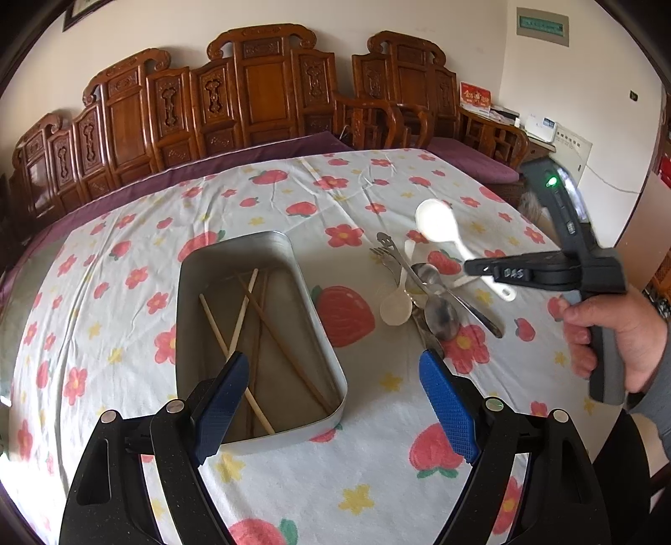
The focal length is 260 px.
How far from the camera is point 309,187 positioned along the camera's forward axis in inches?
18.44

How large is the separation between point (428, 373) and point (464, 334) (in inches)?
6.95

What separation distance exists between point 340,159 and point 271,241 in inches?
16.10

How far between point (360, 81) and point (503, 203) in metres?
1.042

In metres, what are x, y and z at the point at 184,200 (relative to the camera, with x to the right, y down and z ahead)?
(-0.314, -0.178, 0.452)

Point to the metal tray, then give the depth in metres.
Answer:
(323,335), 0.202 metres

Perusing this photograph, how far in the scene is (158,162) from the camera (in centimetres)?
90.2

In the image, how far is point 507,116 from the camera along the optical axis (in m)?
1.193

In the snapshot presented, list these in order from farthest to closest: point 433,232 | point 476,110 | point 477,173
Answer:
point 476,110 > point 477,173 > point 433,232

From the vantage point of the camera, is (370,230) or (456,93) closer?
(370,230)

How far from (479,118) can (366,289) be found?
147.1 cm

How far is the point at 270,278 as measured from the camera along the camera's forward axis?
300 mm

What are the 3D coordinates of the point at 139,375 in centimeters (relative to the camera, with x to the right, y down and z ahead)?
(-20.8, 9.6, 20.3)

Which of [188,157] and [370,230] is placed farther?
[188,157]

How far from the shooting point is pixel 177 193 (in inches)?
18.84

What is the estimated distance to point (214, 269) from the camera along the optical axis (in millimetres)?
281

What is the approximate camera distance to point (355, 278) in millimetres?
304

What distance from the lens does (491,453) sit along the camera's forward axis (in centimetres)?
5.0
